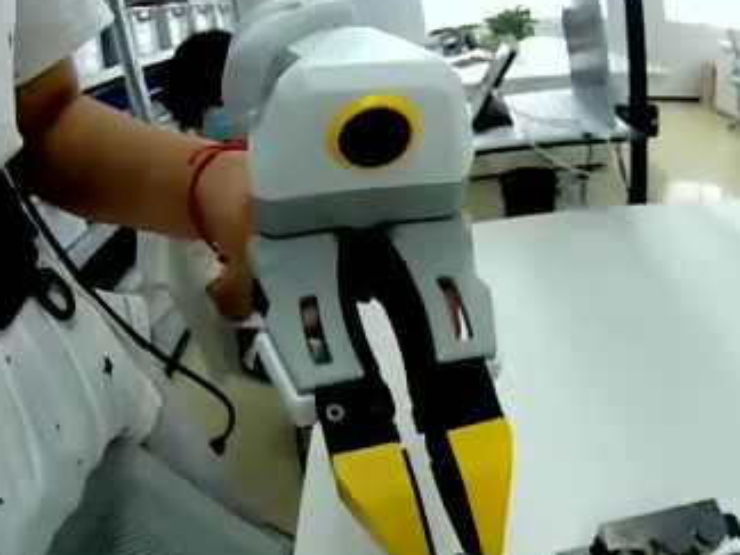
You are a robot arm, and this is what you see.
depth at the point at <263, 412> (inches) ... 59.9
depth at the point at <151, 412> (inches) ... 12.0
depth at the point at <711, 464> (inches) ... 11.0
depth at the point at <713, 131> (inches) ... 117.2
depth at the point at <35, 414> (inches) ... 7.5
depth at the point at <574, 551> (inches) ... 10.2
